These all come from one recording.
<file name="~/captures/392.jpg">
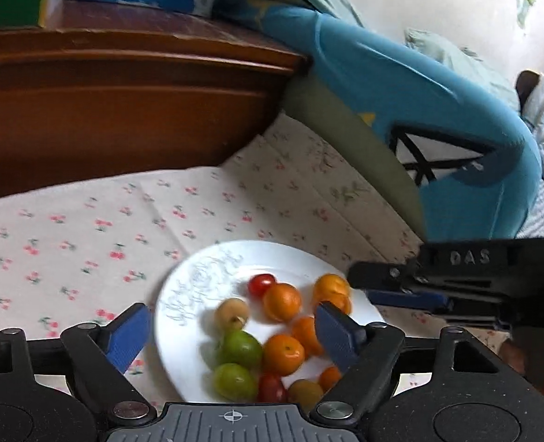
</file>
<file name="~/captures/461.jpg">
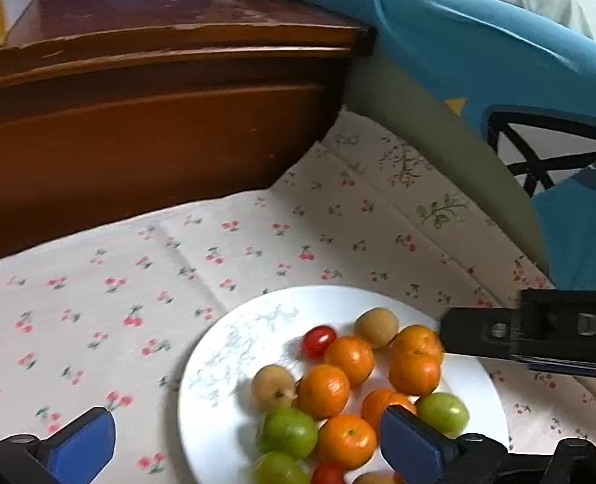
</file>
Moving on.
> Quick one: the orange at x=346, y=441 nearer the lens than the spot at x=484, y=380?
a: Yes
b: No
a: Yes
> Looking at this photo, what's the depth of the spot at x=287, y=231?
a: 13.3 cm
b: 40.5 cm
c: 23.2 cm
b: 40.5 cm
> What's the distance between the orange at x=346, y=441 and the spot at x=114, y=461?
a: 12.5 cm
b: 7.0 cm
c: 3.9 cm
a: 12.5 cm
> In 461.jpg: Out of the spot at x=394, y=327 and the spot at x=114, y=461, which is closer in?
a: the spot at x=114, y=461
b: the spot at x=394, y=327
a: the spot at x=114, y=461
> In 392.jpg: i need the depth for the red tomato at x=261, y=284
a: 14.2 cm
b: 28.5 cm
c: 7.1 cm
b: 28.5 cm
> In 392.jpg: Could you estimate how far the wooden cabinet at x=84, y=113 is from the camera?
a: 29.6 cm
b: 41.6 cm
a: 29.6 cm
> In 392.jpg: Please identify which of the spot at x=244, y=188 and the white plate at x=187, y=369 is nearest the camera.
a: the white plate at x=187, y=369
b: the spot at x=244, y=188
a: the white plate at x=187, y=369
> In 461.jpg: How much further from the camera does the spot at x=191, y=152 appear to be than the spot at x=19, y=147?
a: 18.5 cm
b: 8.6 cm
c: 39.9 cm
b: 8.6 cm
